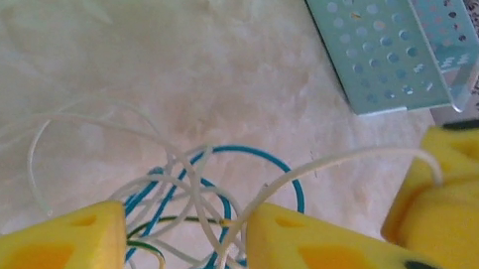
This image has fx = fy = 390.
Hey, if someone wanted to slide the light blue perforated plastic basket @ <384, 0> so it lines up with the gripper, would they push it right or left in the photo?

Left

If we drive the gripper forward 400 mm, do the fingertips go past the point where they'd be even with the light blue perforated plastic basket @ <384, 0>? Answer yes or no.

Yes

